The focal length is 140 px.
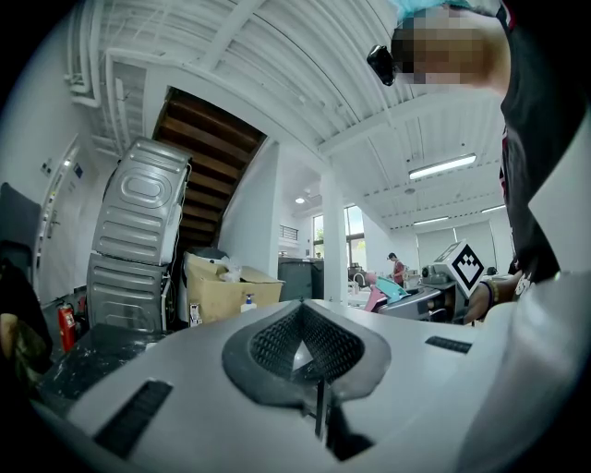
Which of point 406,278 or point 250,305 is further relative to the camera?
point 406,278

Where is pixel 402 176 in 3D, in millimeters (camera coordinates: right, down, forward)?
(2151, -1179, 2322)

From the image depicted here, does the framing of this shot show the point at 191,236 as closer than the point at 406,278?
Yes

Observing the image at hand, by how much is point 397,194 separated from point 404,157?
1.24 meters

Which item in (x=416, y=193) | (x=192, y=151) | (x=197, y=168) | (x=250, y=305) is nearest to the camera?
(x=250, y=305)

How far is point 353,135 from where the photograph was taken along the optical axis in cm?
147.8

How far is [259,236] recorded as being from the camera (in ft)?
4.64

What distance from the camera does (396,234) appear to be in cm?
503.4

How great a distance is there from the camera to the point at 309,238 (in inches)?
153.92

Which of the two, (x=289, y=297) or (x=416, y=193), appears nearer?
(x=289, y=297)

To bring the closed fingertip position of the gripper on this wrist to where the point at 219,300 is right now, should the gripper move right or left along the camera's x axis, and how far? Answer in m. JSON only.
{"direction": "left", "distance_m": 0.429}

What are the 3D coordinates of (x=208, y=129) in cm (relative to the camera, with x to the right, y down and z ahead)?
(-105.3, -125.7, 126.8)

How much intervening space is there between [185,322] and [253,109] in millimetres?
2304

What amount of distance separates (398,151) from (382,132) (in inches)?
15.90

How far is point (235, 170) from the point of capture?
1.81 metres

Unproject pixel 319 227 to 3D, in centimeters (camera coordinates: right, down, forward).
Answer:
(65.5, -19.5, 383.5)

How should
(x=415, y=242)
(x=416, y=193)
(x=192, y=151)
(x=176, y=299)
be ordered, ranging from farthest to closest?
(x=415, y=242) → (x=416, y=193) → (x=192, y=151) → (x=176, y=299)

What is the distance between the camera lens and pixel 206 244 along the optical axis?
238.7 centimetres

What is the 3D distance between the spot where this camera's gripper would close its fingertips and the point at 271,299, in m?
0.89

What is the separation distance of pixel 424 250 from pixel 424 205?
7.022ft

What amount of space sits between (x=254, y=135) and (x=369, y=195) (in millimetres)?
2904

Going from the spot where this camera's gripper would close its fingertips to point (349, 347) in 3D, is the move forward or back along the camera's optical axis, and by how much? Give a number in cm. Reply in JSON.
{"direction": "back", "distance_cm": 5.1}

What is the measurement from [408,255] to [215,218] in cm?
648.0

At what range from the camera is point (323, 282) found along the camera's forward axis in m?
1.87

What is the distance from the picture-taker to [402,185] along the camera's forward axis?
8.510ft

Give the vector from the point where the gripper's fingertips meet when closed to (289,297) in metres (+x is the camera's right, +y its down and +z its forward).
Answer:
(-0.082, 0.629, 1.314)

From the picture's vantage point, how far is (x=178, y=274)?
1385mm
